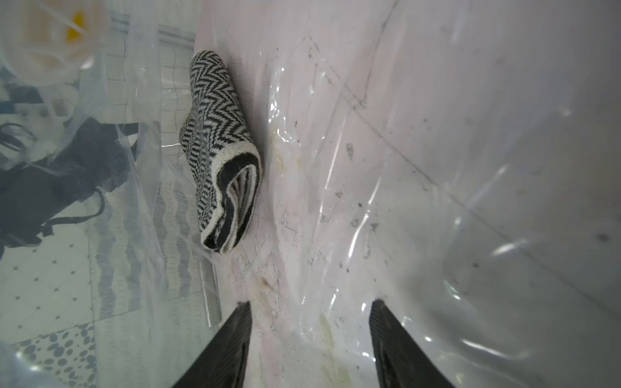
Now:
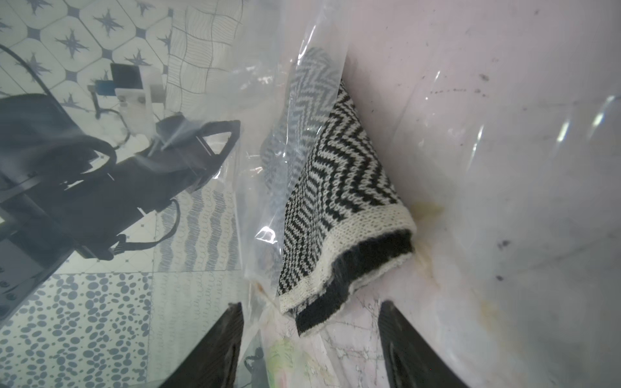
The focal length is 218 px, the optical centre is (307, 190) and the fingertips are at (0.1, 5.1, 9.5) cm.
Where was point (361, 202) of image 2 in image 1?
[233, 139]
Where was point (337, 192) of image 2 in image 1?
[219, 134]
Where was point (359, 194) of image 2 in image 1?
[233, 135]
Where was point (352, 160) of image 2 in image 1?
[230, 121]
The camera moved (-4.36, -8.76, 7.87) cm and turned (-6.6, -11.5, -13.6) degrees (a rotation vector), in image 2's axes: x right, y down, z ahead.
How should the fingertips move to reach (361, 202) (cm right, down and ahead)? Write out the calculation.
Same point in image 1: (233, 139)
Lens distortion: small
Without the rotation = (233, 139) rotated by (6.6, 11.5, 13.6) degrees = (294, 103)
Disparity in y = 103 - 202 = -99 px
Pixels from centre = 103 - 190 = -87 px
Depth = (focal length * move down - pixels from centre * move ahead) / disparity = (218 * (-8.76) - (-87) * 7.87) / (-99) = (-1909.68 - (-684.69)) / (-99) = -1224.99 / (-99) = 12.4 cm
Right of the camera = (x - centre x) * depth / focal length = (361 - 307) * 12.4 / 218 = 3.1 cm
Down from the camera = (y - centre y) * depth / focal length = (202 - 190) * 12.4 / 218 = 0.7 cm
From the fingertips = (right, down, depth) - fingertips = (3.1, 0.7, 12.4) - (0.1, 5.1, 9.5) = (3.0, -4.4, 2.9) cm
Between the fingers? no
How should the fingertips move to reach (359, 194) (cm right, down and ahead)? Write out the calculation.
Same point in image 1: (233, 135)
Lens distortion: small
Without the rotation = (233, 135) rotated by (6.6, 11.5, 13.6) degrees = (295, 99)
Disparity in y = 99 - 194 = -95 px
Pixels from centre = 99 - 190 = -91 px
Depth = (focal length * move down - pixels from centre * move ahead) / disparity = (218 * (-8.76) - (-91) * 7.87) / (-95) = (-1909.68 - (-716.17)) / (-95) = -1193.51 / (-95) = 12.6 cm
Right of the camera = (x - centre x) * depth / focal length = (359 - 307) * 12.6 / 218 = 3.0 cm
Down from the camera = (y - centre y) * depth / focal length = (194 - 190) * 12.6 / 218 = 0.2 cm
From the fingertips = (right, down, depth) - fingertips = (3.0, 0.2, 12.6) - (0.1, 5.1, 9.5) = (2.9, -4.9, 3.1) cm
Between the fingers? no
